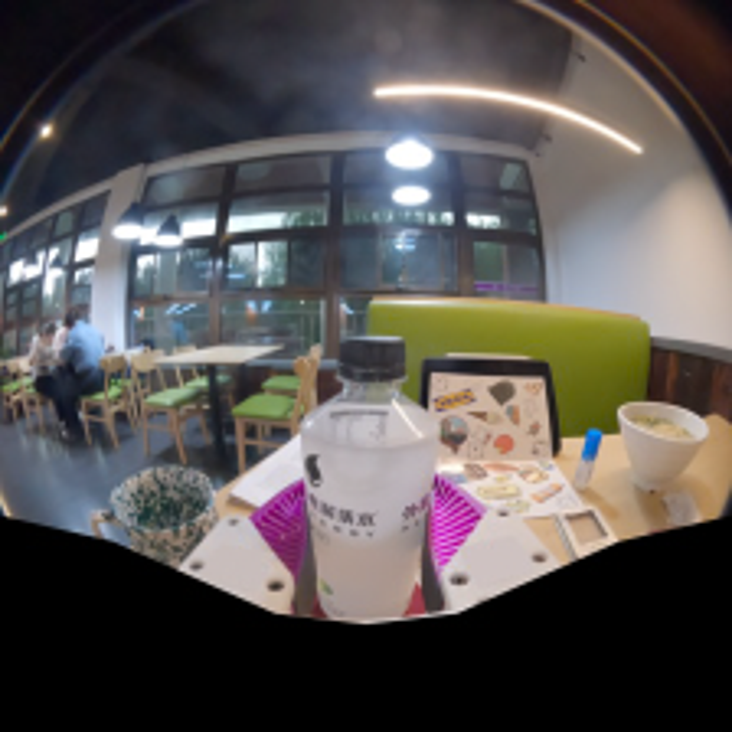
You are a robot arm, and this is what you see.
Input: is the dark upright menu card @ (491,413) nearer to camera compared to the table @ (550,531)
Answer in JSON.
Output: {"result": false}
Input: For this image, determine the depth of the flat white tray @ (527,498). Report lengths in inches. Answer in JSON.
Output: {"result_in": 11.0}
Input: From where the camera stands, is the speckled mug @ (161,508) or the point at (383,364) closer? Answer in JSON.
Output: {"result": "point at (383,364)"}
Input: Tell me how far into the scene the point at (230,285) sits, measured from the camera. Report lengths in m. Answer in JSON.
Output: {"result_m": 3.067}
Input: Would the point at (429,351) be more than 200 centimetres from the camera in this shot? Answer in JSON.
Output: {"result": false}
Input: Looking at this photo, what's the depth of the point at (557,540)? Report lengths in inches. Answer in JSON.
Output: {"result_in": 7.5}
